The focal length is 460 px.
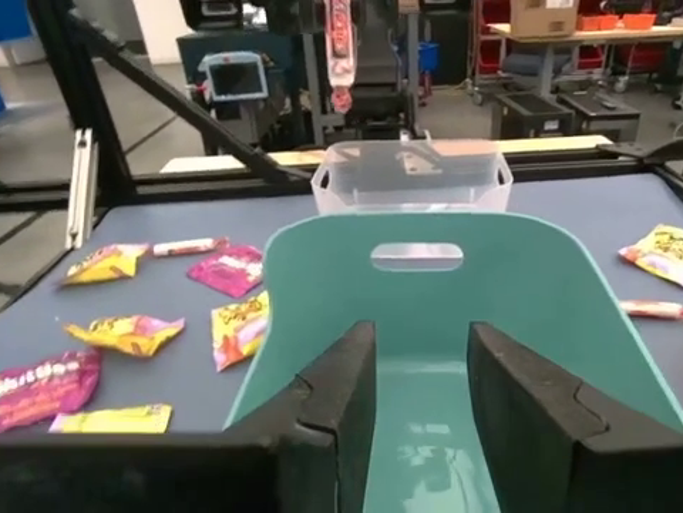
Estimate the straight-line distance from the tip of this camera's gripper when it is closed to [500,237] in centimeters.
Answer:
19.7

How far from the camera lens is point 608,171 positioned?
1.925 feet

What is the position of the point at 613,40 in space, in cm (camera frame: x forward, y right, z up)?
(244.7, 152.7, 121.0)

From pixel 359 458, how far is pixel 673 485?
0.153 feet

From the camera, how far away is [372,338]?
0.094m

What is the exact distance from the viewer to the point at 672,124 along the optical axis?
3.070 metres

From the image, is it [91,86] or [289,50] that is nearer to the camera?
[91,86]

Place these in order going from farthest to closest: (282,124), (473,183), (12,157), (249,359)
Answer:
(12,157) → (282,124) → (473,183) → (249,359)

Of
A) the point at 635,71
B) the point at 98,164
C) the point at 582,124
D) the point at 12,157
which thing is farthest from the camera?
the point at 635,71

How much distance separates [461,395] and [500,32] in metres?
3.111

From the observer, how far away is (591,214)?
0.507 m

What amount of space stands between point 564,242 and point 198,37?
254.2 cm

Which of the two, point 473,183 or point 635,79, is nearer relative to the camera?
point 473,183

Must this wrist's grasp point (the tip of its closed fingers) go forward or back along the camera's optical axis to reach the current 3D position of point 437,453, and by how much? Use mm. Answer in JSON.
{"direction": "forward", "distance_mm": 166}

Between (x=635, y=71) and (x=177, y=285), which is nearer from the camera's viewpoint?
(x=177, y=285)

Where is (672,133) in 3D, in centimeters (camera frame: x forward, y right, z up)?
(291.7, 223.8, 83.4)

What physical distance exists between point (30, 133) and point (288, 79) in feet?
8.652

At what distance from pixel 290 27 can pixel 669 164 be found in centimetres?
56.2

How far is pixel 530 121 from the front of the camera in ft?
6.622

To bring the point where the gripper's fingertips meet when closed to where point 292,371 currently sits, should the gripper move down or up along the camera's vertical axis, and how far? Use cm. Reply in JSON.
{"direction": "down", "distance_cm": 5.3}

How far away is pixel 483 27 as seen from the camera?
351.8 cm

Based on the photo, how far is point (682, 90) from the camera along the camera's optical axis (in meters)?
3.304

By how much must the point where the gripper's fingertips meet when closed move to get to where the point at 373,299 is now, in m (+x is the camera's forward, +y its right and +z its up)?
(0.210, 0.002, -0.011)

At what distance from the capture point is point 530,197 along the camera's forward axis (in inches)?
22.12

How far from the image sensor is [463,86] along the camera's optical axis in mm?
4061

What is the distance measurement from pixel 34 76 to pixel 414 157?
524.4cm

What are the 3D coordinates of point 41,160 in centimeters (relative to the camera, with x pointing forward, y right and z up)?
(335.8, -205.6, 66.2)
